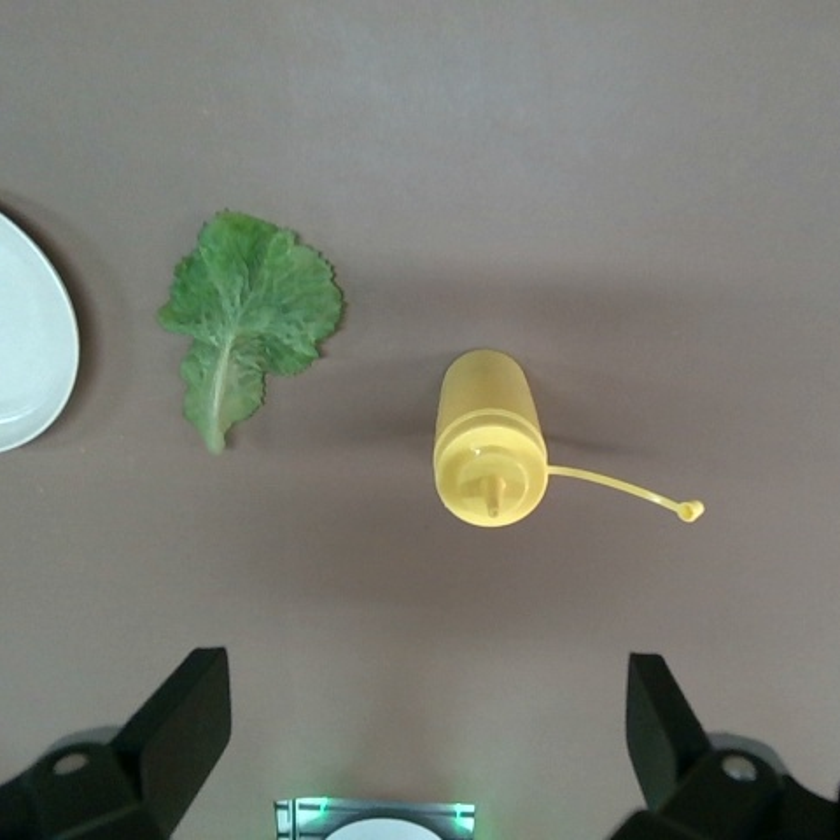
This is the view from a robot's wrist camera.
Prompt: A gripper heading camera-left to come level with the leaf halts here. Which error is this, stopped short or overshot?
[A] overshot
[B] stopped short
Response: B

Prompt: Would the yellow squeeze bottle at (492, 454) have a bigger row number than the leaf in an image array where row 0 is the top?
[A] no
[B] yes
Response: B

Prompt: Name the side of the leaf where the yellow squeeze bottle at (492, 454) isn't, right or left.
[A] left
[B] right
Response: A

